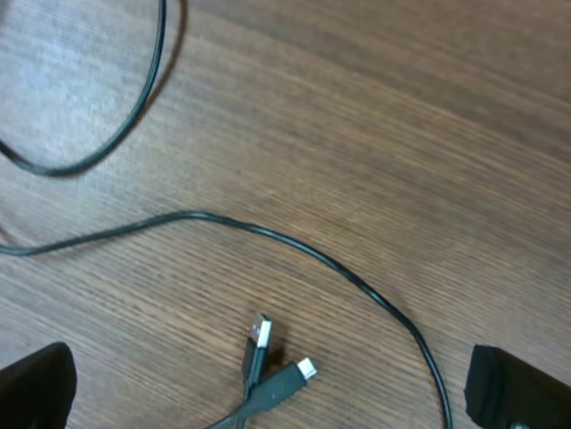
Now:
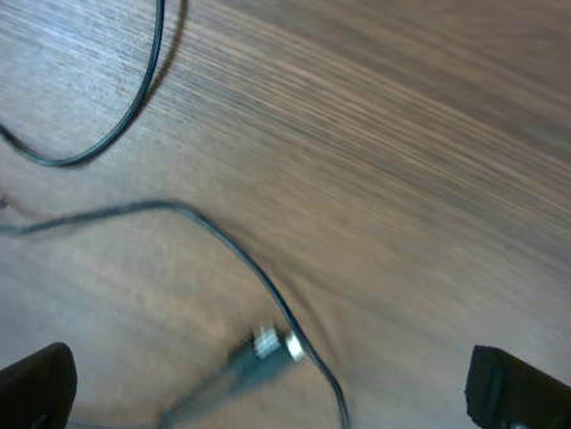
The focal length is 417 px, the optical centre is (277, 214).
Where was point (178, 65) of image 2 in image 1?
[177, 76]
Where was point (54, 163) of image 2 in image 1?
[49, 171]
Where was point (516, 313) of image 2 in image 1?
[520, 307]
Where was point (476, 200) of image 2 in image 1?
[471, 195]
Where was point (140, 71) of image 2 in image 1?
[139, 82]
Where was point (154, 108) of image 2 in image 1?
[153, 116]
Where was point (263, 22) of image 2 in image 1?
[259, 34]
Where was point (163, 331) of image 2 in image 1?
[159, 343]
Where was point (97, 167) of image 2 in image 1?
[95, 175]
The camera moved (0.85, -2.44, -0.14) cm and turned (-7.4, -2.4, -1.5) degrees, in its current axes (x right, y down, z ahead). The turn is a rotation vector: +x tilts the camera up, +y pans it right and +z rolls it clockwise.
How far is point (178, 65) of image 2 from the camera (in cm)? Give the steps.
Same point in image 1: (177, 76)
Lens distortion: small
With the camera's turn undone = (177, 76) rotated by (7.4, 2.4, 1.5) degrees = (195, 12)
Parallax in y = 12 − 65 = -53 px
Pixels from centre = 12 − 214 = -202 px
Depth = (focal length × move down − pixels from centre × move ahead) / parallax = (417 × (-2.44) − (-202) × (-0.14)) / (-53) = (-1017.48 − 28.28) / (-53) = -1045.76 / (-53) = 19.7 cm
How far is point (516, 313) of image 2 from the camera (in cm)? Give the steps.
Same point in image 1: (520, 307)
Lens distortion: small
With the camera's turn undone = (520, 307) rotated by (7.4, 2.4, 1.5) degrees = (537, 260)
Parallax in y = 260 − 313 = -53 px
Pixels from centre = 260 − 214 = 46 px
Depth = (focal length × move down − pixels from centre × move ahead) / parallax = (417 × (-2.44) − 46 × (-0.14)) / (-53) = (-1017.48 − (-6.44)) / (-53) = -1011.04 / (-53) = 19.1 cm
